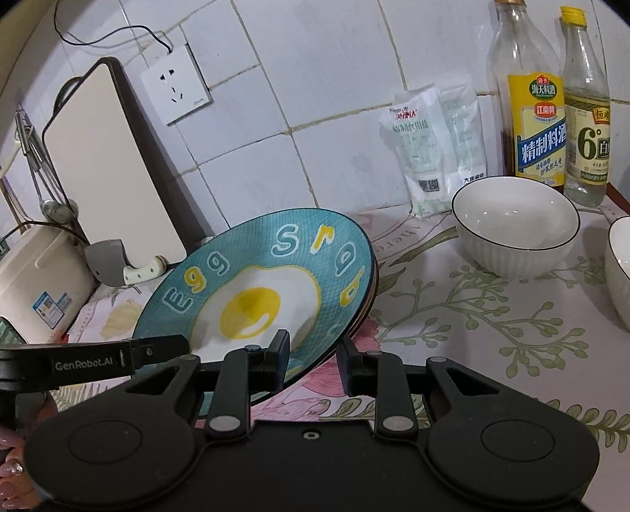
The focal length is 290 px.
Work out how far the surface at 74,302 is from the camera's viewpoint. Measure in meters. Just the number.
0.461
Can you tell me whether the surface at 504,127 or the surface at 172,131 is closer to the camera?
surface at 504,127
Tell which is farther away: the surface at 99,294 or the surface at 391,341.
surface at 99,294
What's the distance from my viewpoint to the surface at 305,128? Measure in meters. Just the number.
0.326
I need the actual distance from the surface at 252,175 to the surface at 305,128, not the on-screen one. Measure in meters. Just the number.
0.101
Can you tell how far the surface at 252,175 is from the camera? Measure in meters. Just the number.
0.384
